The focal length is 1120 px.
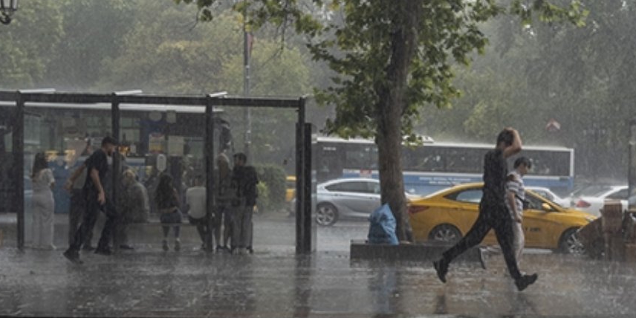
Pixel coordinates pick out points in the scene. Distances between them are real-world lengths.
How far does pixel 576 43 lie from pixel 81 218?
31.4m

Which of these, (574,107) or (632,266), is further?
(574,107)

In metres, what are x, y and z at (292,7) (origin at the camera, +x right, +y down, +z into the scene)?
(-0.43, -2.55, 18.87)

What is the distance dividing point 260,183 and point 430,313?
30.2ft

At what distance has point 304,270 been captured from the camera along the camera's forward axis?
14911mm

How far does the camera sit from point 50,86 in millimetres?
66109

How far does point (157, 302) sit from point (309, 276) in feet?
11.1

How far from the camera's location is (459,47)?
1907cm

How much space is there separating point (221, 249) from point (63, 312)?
28.8 feet

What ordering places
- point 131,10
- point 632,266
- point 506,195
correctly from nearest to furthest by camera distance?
1. point 506,195
2. point 632,266
3. point 131,10

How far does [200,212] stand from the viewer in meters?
18.6

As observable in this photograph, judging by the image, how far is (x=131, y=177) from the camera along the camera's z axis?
60.0 feet

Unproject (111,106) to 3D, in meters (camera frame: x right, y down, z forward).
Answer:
(-3.37, -0.85, 18.30)

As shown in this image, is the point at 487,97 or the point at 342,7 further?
the point at 487,97

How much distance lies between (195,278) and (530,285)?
4.01m

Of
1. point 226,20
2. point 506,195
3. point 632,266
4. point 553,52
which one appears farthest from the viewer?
point 226,20

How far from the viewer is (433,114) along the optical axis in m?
54.6

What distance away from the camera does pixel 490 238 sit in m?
21.0

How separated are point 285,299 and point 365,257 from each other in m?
6.19

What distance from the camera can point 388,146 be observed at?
60.5 feet

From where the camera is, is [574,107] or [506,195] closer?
[506,195]

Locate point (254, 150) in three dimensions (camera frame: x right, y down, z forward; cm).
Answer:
(-107, -14, 1893)

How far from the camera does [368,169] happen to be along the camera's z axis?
134 ft
